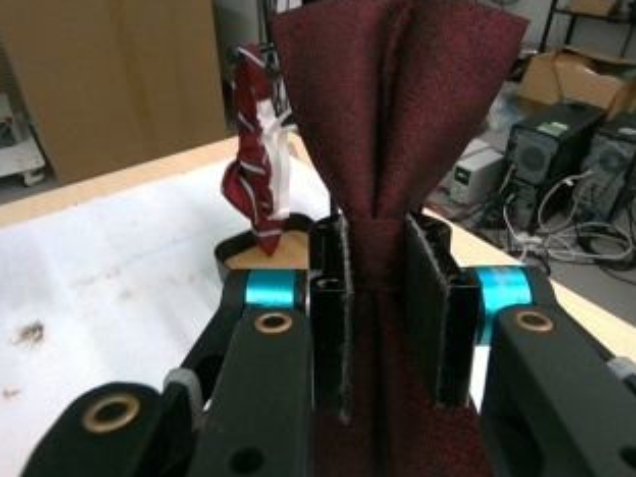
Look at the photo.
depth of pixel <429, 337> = 8.0 cm
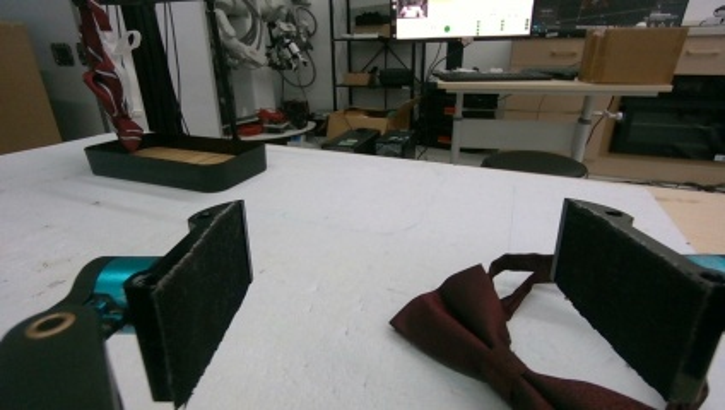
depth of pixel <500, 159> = 122.5 cm
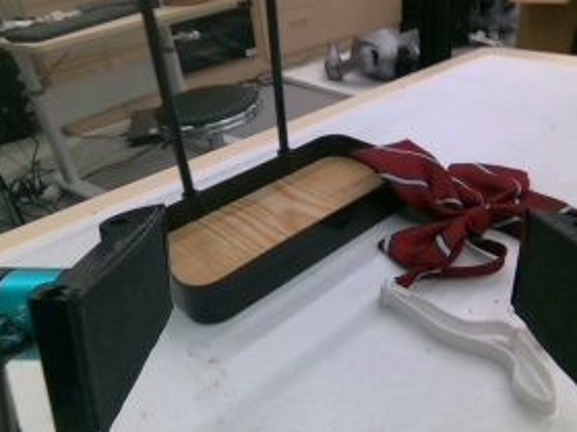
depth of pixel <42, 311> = 6.3 cm
